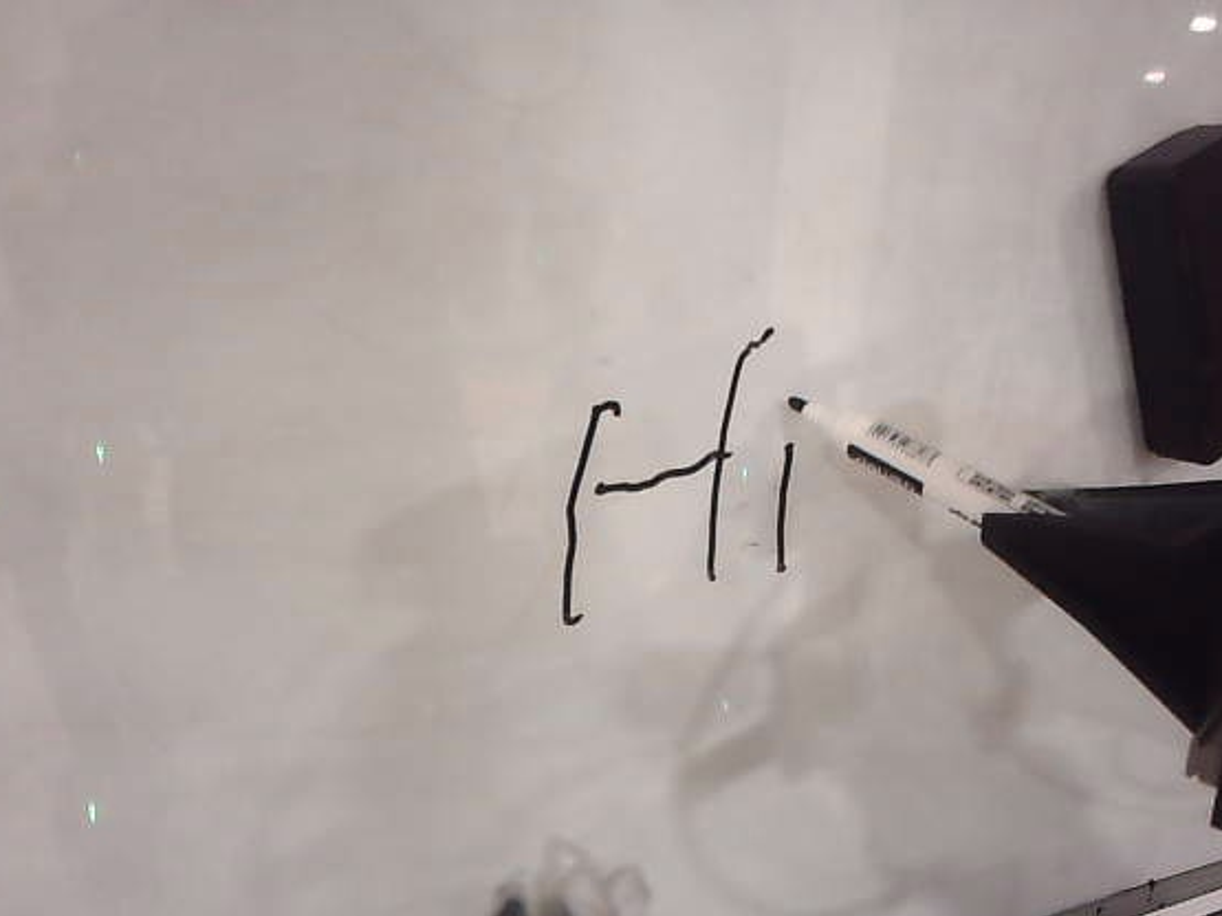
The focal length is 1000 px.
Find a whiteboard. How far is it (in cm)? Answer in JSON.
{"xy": [282, 285], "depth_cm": 26.9}
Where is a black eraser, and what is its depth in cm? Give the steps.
Location: (1187, 199)
Opposite edges: (1178, 133), (1214, 461)
Size in the image = √((1214 − 1178)² + (461 − 133)²) = 330 px
Physical size ≈ 12.7 cm
Depth = focal length × physical size ÷ size in the image = 1000 × 12.7 ÷ 330 = 38.5 cm
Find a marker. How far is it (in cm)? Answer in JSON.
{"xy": [868, 441], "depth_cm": 33.0}
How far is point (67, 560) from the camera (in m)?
0.27
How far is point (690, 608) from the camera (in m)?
0.35
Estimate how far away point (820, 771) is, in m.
0.41
